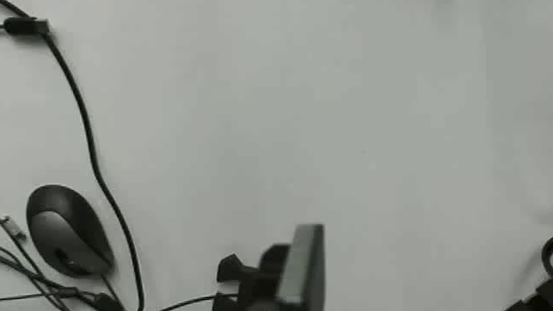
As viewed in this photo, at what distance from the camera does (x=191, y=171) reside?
68.7 cm

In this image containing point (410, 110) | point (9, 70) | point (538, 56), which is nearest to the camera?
point (538, 56)

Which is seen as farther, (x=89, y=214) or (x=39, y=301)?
(x=39, y=301)

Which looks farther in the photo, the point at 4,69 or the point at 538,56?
the point at 4,69

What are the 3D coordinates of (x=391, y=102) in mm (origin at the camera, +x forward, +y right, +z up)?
(614, 114, 52)

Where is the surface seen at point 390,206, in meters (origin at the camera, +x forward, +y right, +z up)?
(0.663, 0.121, -0.055)

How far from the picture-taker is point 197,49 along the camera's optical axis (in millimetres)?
628

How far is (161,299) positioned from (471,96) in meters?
0.43

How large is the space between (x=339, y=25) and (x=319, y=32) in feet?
0.07

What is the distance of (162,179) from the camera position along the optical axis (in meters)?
0.70

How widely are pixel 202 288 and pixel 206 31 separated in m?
0.30

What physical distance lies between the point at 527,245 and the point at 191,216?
0.37 metres

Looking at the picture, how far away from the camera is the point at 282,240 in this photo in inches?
27.69

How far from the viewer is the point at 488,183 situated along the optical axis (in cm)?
63.1

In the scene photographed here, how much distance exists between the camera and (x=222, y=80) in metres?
0.64

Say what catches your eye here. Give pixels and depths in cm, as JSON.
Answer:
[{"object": "mouse", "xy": [70, 232], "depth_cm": 69.8}]

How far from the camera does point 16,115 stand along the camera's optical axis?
694 mm

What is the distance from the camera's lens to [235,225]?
2.315 ft
